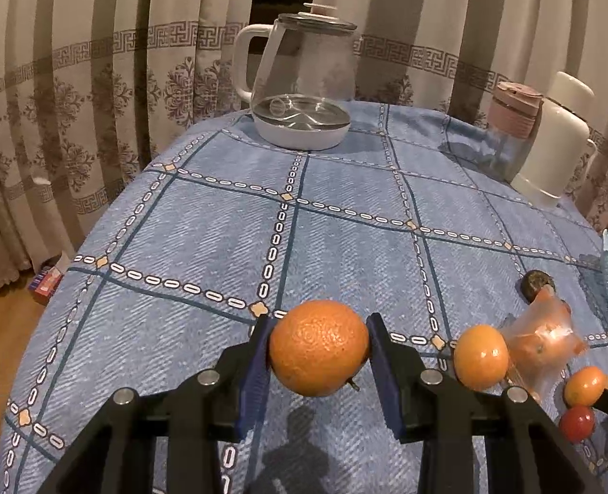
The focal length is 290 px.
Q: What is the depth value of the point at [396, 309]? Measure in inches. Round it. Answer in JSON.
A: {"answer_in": 8}
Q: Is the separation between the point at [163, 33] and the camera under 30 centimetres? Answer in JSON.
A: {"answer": false}
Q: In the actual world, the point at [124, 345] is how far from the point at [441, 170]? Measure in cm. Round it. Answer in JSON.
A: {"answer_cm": 44}
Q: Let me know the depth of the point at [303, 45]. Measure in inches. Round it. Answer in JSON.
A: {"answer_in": 13}
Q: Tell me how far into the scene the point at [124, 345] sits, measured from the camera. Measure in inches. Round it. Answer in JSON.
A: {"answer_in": 6}
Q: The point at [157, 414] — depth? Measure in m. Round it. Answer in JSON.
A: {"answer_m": 0.07}
